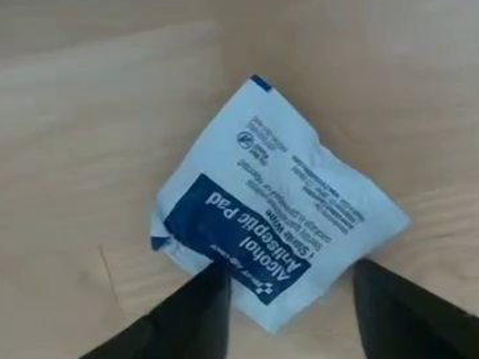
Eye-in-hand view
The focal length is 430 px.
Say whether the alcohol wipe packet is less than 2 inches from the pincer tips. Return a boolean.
True

